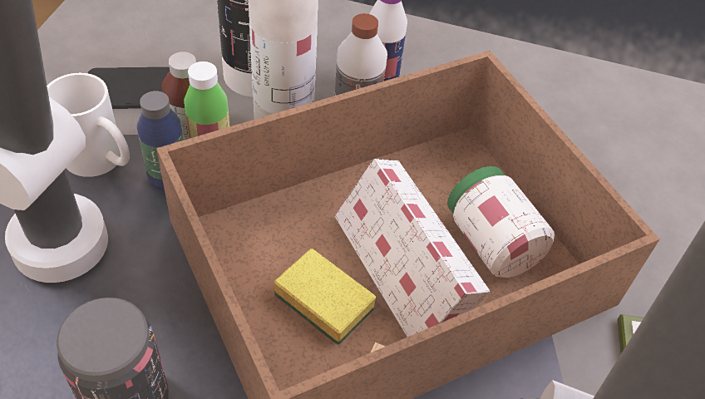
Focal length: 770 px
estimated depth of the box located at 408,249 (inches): 30
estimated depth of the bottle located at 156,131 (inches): 32
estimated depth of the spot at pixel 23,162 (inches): 26
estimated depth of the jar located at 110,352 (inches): 24
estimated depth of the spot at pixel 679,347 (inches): 14
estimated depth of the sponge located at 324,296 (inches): 31
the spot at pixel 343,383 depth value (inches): 25
